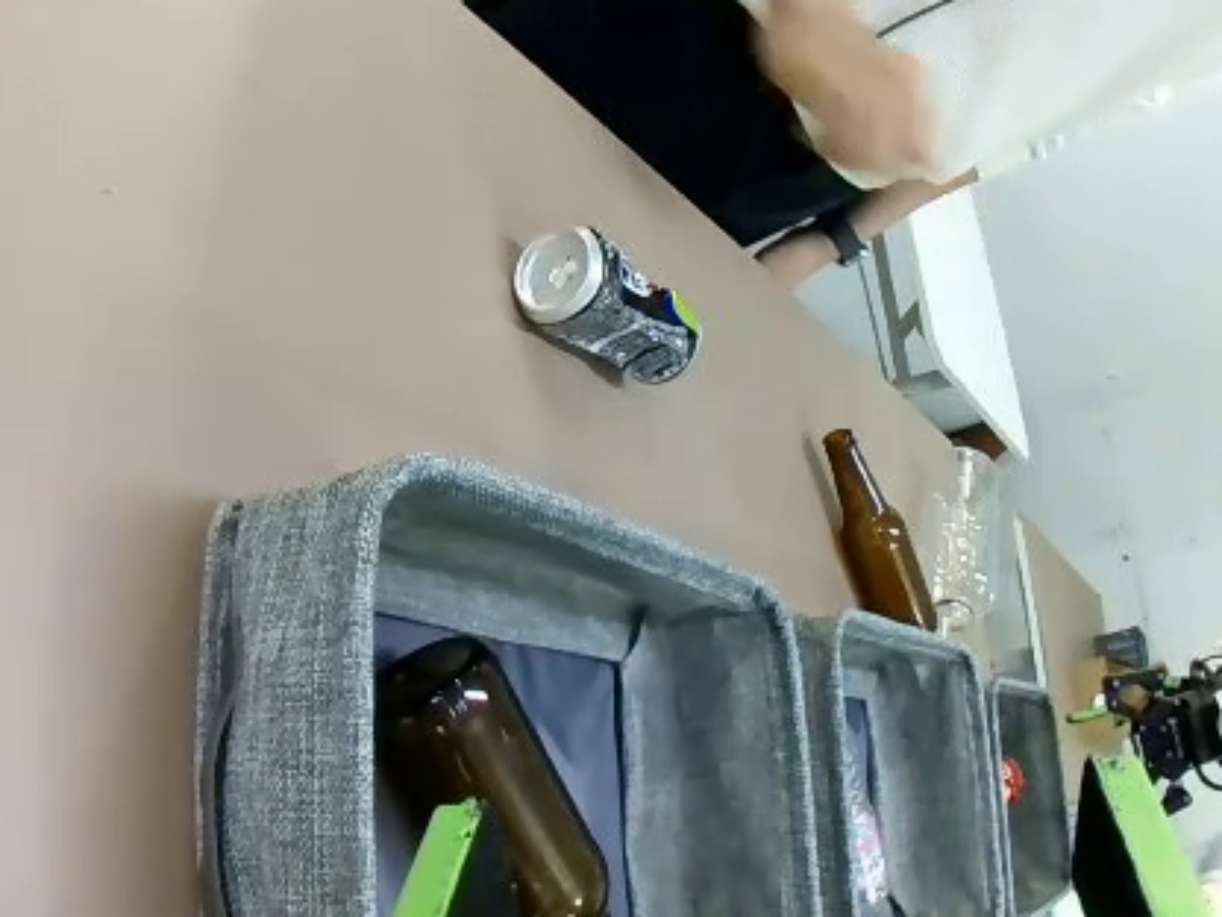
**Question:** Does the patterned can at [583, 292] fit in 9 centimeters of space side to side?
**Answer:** Yes

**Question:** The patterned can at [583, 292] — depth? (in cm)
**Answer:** I'd estimate 50.1 centimeters.

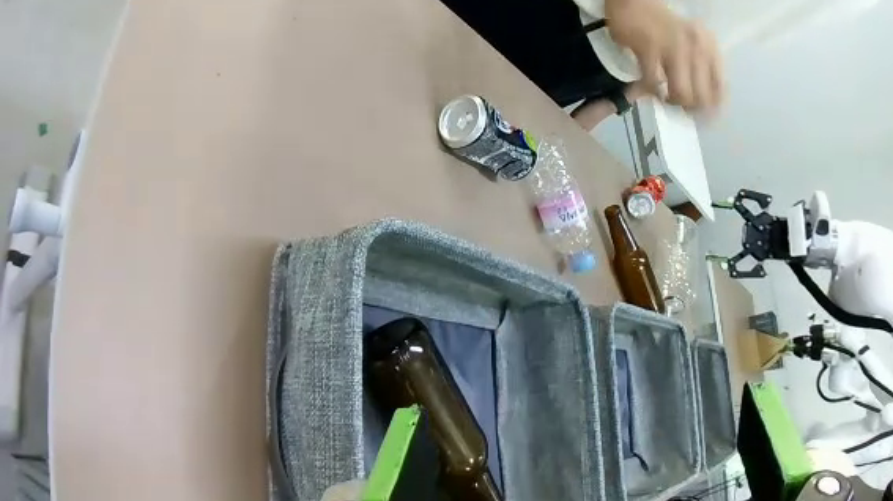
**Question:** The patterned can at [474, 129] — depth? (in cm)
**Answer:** I'd estimate 49.9 centimeters.

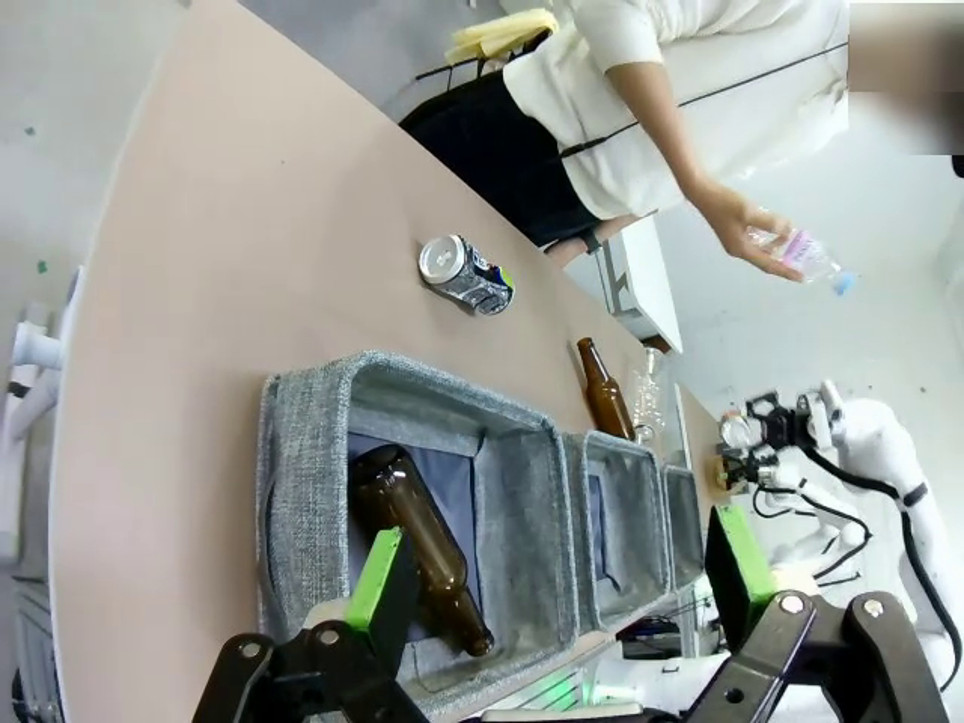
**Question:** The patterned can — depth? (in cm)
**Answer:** I'd estimate 50.2 centimeters.

